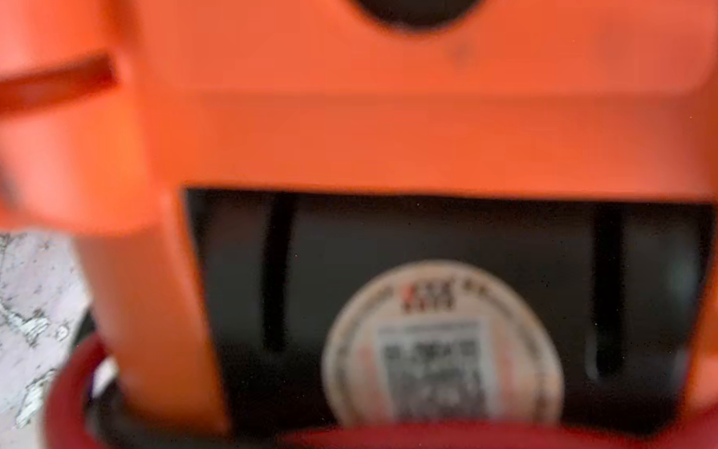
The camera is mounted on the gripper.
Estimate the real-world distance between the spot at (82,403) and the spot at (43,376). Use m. 0.168 meters
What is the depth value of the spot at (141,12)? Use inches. 2.1 inches
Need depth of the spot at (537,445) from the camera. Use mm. 57 millimeters
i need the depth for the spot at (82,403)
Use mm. 77 millimeters
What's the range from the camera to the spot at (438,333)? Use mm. 59 millimeters
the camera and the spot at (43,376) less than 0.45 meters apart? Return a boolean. true
